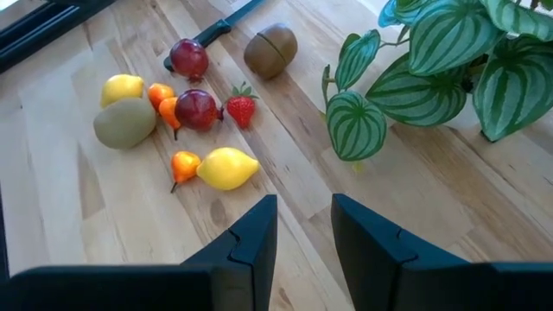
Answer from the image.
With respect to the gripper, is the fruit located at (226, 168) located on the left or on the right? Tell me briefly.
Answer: It's left for the fruit located at (226, 168).
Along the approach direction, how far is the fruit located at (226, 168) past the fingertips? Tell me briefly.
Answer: Roughly 159 millimetres ahead of the tips.
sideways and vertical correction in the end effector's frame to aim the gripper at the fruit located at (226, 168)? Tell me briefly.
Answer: It's 66 millimetres left and 53 millimetres down.
